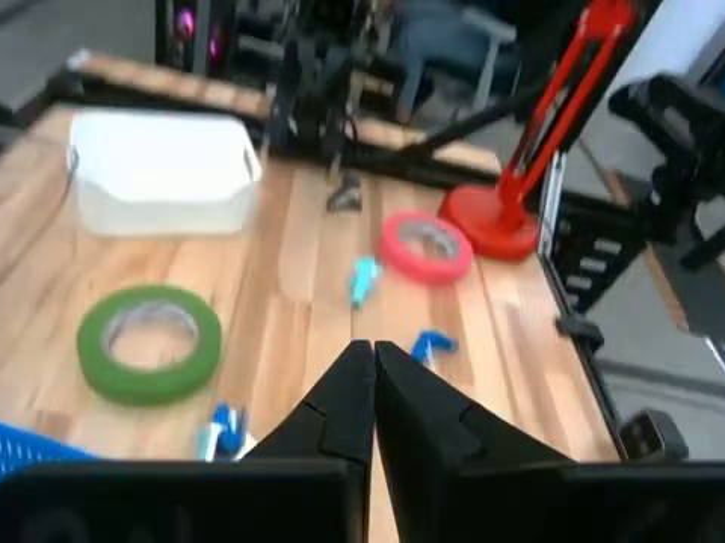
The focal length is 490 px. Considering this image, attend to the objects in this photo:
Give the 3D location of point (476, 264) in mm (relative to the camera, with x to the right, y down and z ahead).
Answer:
(150, -9, 663)

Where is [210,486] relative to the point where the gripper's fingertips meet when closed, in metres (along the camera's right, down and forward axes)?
(-0.014, -0.005, -0.075)

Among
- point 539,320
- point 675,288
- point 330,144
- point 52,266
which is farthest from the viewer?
point 675,288

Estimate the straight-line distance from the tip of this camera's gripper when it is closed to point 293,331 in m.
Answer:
0.390

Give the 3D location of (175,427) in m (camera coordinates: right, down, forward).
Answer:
(-0.151, 0.126, 0.384)

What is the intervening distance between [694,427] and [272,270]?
1845mm

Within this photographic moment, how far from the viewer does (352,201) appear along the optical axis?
0.684 m

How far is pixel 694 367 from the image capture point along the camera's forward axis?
203.1cm

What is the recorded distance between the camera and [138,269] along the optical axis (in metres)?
0.493

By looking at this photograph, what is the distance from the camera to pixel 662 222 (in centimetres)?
82.9

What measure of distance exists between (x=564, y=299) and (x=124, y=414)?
54.1 centimetres

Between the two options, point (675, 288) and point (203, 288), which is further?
point (675, 288)

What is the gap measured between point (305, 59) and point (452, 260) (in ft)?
0.952

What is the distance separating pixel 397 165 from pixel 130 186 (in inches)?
15.10

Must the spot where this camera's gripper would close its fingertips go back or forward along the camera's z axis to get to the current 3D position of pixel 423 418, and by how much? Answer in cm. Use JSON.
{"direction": "back", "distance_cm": 4.0}

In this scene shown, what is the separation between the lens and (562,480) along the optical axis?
0.037 metres

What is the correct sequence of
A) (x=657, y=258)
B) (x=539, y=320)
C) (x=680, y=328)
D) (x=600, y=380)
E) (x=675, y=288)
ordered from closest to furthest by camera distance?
(x=600, y=380) < (x=539, y=320) < (x=680, y=328) < (x=675, y=288) < (x=657, y=258)

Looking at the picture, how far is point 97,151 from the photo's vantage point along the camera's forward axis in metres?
0.560

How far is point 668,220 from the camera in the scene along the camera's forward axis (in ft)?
2.705

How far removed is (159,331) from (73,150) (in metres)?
0.214

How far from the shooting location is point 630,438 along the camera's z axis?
0.486 metres

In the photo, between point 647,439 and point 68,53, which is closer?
point 647,439

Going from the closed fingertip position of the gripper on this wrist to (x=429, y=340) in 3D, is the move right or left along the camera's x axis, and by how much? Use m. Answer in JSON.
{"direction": "right", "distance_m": 0.066}

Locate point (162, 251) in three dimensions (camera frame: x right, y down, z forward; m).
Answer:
(-0.219, -0.022, 0.521)

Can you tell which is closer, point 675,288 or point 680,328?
point 680,328

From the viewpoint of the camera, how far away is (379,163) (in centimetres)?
75.1

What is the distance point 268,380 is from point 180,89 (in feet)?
1.890
